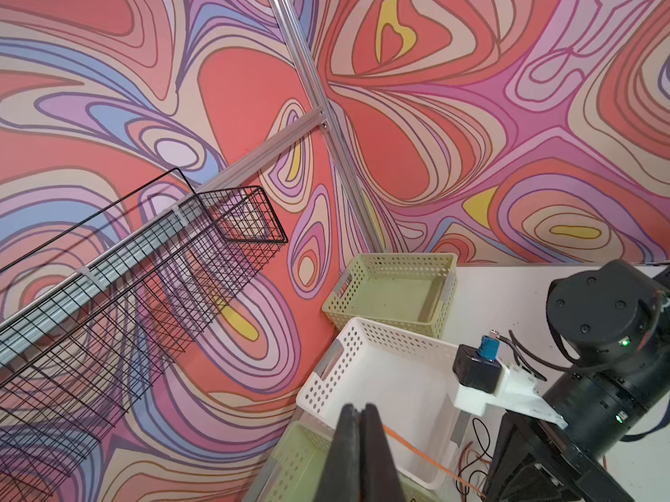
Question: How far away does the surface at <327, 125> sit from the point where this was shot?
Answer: 0.77 m

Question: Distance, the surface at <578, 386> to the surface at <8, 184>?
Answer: 0.63 m

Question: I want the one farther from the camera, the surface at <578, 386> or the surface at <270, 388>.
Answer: The surface at <270, 388>

